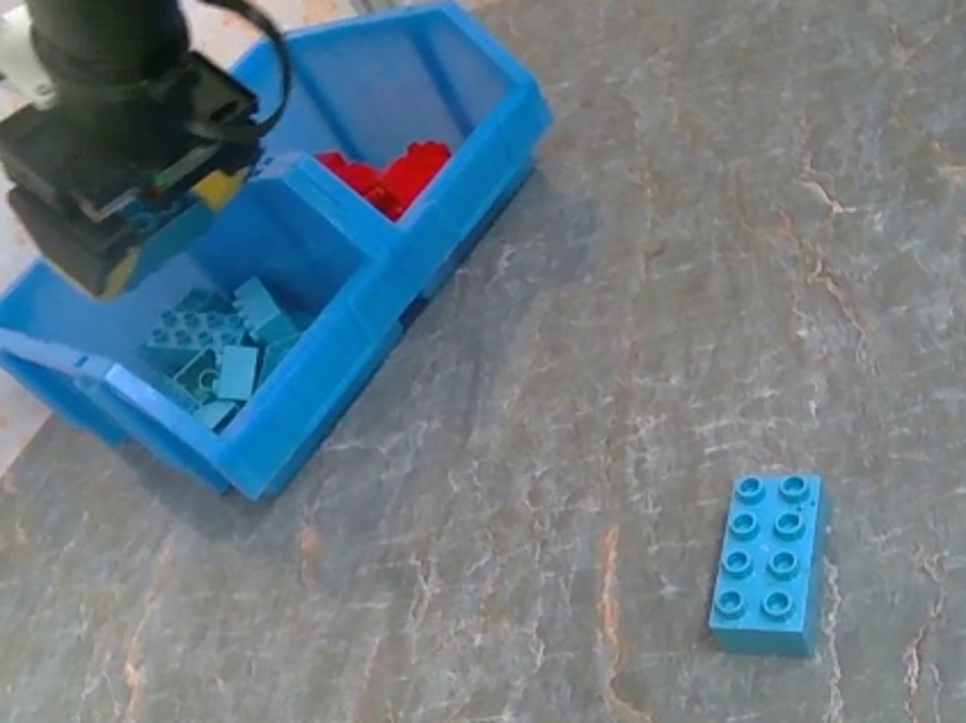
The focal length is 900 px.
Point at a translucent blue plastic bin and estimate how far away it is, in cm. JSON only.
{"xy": [310, 408], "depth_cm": 47.5}
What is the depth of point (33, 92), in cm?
39.6
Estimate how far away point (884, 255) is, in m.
0.403
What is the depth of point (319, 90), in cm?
65.4
